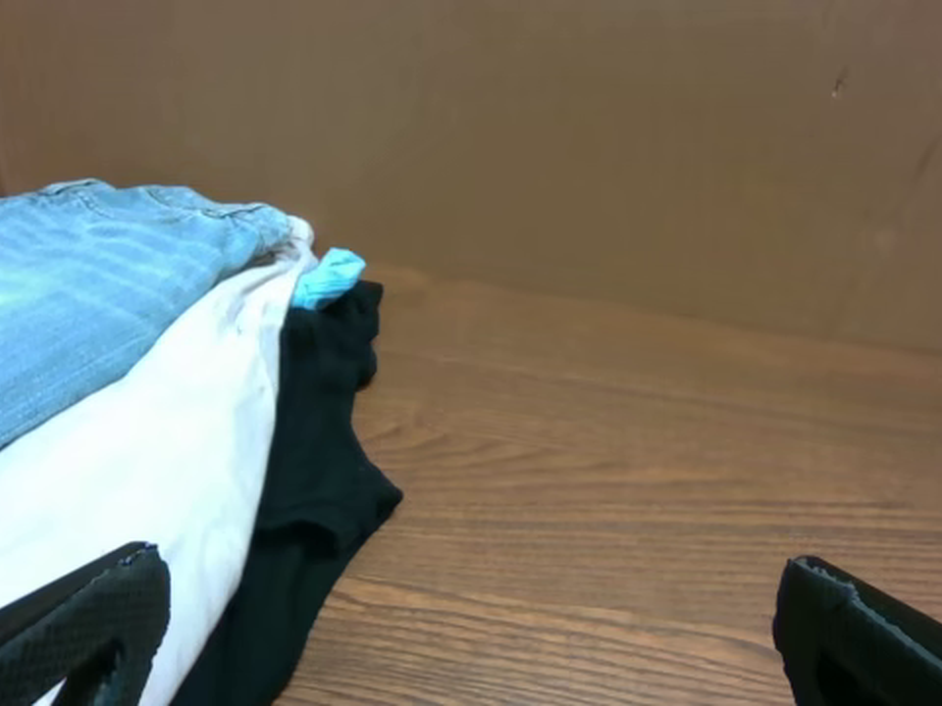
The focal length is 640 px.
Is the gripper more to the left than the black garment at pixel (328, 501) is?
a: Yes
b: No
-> b
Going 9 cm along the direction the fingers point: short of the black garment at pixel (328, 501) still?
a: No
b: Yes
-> b
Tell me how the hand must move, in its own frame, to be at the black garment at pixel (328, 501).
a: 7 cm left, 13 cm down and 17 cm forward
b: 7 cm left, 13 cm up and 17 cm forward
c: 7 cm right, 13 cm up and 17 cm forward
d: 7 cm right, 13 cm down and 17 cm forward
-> a
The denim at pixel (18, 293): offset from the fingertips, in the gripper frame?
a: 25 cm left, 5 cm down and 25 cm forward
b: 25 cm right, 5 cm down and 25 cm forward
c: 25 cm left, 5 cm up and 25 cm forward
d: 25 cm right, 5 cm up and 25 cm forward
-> a
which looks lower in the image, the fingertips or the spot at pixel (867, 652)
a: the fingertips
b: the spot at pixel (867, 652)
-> b
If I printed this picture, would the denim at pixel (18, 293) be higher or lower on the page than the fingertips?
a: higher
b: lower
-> a
